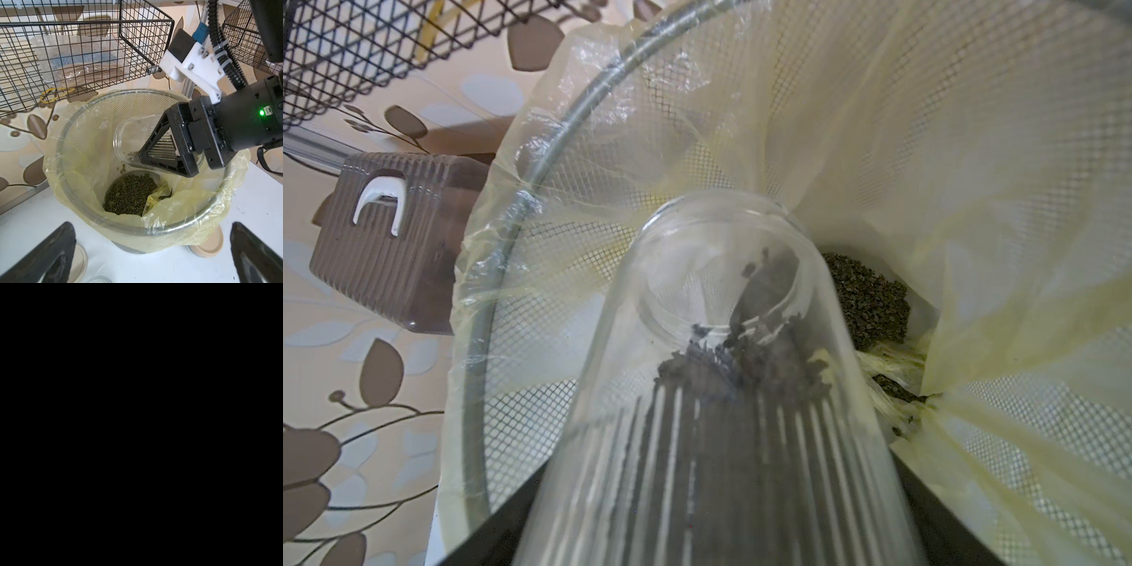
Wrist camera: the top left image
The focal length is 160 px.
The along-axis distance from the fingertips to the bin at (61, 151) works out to 5.0 inches.
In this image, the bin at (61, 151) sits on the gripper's left.
